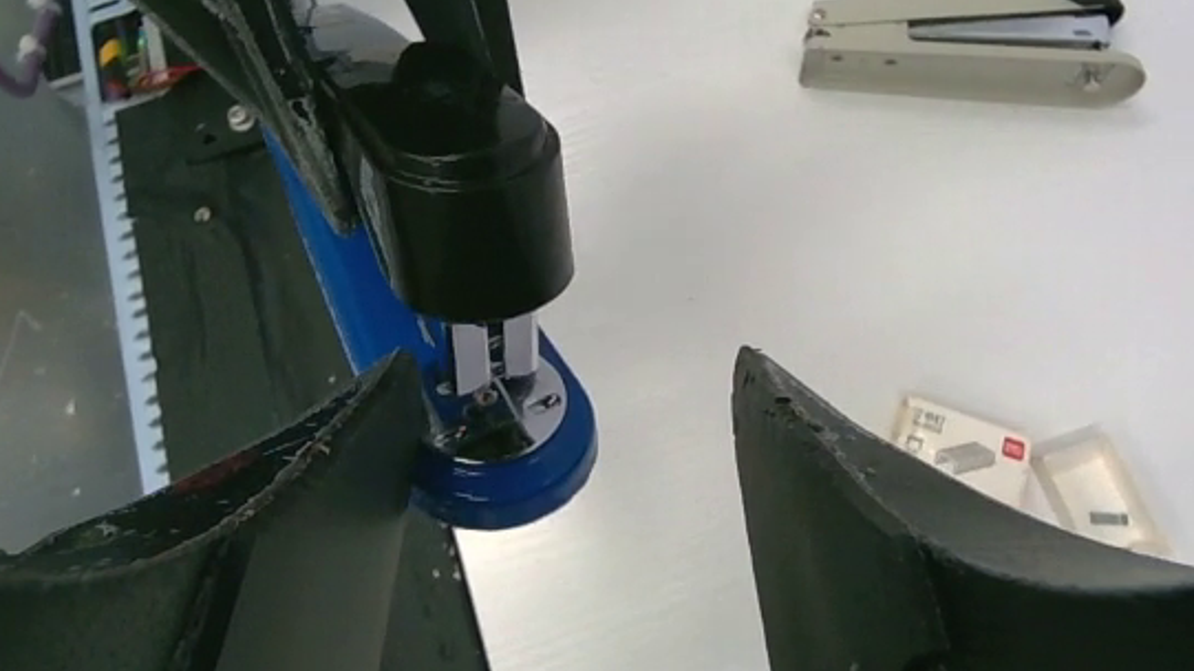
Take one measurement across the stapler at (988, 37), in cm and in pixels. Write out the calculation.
True size ≈ 14.0 cm
Endpoints: (806, 37), (1109, 37)
Apparent size = 1109 − 806 = 303 px
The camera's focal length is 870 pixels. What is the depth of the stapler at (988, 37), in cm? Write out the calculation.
Depth = focal length × true size ÷ apparent size = 870 × 14.0 ÷ 303 = 40.2 cm
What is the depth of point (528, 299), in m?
0.125
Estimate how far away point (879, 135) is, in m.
0.417
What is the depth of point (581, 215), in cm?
41.6
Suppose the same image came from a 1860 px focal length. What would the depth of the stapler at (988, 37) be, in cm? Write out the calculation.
Depth = focal length × true size ÷ apparent size = 1860 × 14.0 ÷ 303 = 85.9 cm
